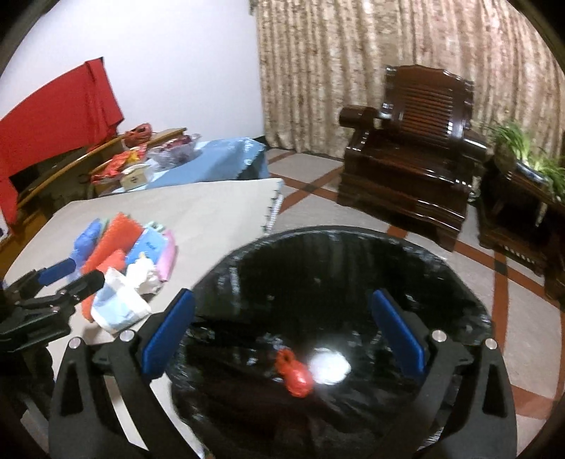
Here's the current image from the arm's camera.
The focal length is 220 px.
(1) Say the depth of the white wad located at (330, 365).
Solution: 283 mm
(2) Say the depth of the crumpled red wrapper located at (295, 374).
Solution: 275 mm
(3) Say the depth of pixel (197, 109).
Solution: 1776 mm
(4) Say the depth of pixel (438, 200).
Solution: 870 mm
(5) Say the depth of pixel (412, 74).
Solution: 1035 mm
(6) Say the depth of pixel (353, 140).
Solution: 1146 mm
